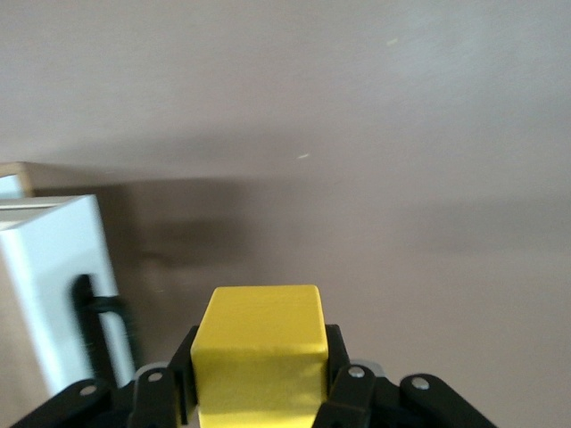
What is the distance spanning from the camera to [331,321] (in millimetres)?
423

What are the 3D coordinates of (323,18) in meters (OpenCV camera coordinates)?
(0.033, -0.185, 0.321)

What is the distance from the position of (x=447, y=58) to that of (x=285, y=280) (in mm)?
286

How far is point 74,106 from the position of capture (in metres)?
0.367

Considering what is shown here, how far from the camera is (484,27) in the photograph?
0.311 metres

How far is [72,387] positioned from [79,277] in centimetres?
18.8

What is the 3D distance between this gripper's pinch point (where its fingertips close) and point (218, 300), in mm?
29

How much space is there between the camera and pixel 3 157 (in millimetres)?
393

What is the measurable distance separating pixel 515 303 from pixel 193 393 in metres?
0.399

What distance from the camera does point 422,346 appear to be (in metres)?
0.422

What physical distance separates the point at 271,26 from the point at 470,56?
189 mm

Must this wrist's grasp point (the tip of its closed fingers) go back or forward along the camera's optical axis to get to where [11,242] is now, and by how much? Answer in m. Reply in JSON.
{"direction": "forward", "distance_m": 0.052}

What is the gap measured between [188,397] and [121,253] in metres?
0.340

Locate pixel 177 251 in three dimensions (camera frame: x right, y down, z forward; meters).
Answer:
(-0.132, 0.042, 0.411)

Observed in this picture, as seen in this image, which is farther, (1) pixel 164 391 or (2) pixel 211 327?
(2) pixel 211 327

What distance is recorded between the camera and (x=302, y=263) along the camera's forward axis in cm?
40.2

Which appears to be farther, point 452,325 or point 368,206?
point 452,325

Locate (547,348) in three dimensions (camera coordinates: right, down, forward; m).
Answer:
(0.309, 0.158, 0.407)

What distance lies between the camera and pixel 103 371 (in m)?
0.274

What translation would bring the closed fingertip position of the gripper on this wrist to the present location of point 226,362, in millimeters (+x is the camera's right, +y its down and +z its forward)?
(-12, -5, -35)

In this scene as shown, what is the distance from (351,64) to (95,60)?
0.854ft

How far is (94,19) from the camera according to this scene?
1.108 feet

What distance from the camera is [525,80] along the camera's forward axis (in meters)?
0.322

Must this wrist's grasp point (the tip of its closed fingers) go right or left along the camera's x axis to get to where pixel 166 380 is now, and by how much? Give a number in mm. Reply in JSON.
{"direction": "left", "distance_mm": 29}

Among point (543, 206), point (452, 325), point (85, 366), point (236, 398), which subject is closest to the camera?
point (236, 398)

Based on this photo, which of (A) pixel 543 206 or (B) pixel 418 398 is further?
(A) pixel 543 206

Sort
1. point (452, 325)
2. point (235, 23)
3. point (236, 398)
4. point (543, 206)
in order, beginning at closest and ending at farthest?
point (236, 398) < point (235, 23) < point (543, 206) < point (452, 325)
